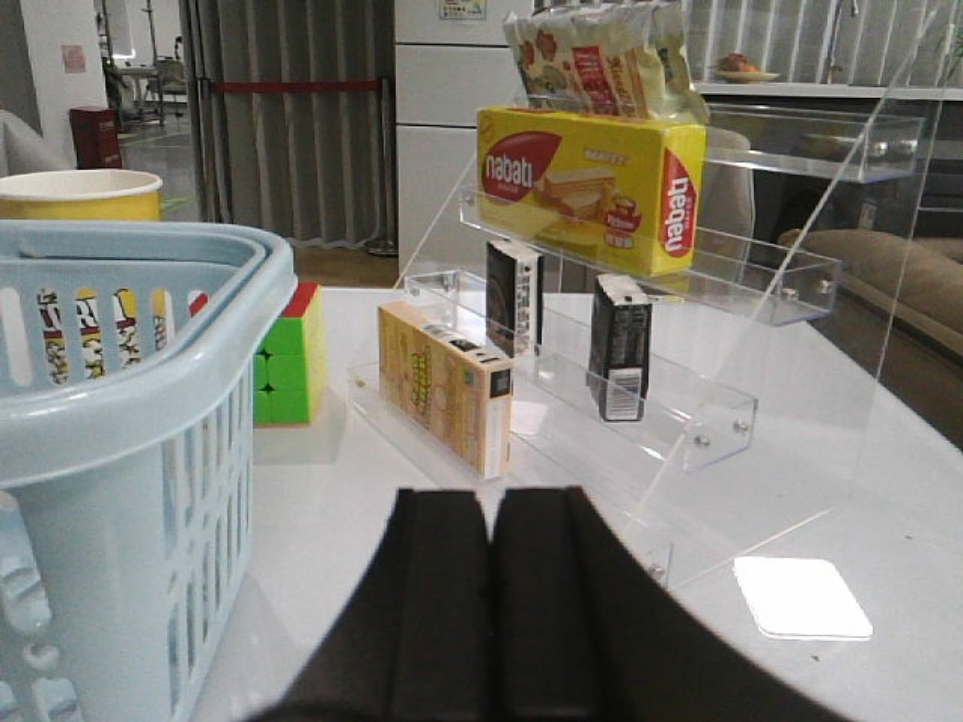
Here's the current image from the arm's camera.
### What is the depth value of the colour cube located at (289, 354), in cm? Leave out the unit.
55.2

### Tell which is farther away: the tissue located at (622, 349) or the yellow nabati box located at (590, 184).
yellow nabati box

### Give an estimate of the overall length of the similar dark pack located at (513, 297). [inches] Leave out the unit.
3.1

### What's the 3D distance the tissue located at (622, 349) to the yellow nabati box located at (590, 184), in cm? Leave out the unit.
13.1

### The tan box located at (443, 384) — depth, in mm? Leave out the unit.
515

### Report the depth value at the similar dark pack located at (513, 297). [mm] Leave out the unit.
500

